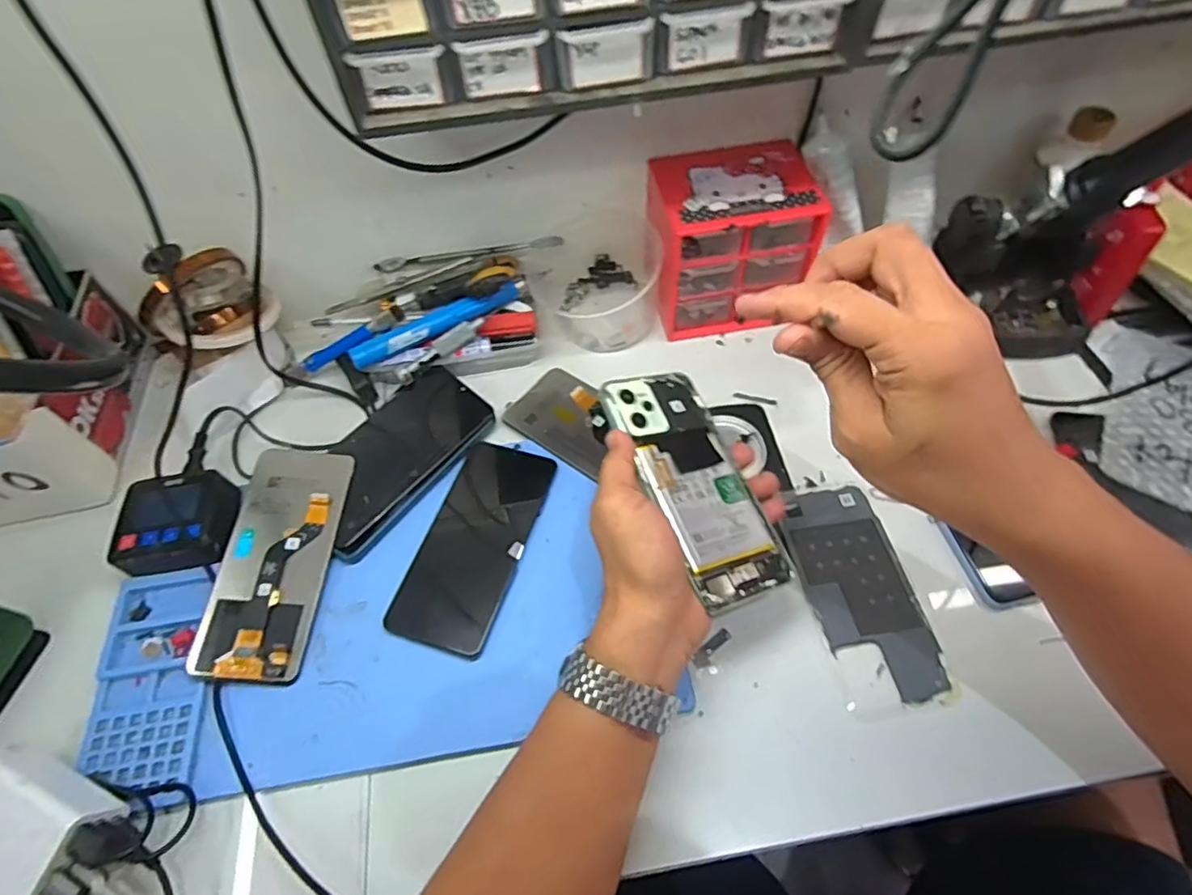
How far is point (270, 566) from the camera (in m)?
0.422
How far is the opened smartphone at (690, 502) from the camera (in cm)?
39.3
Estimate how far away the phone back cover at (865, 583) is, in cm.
42.1
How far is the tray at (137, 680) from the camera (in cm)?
39.8
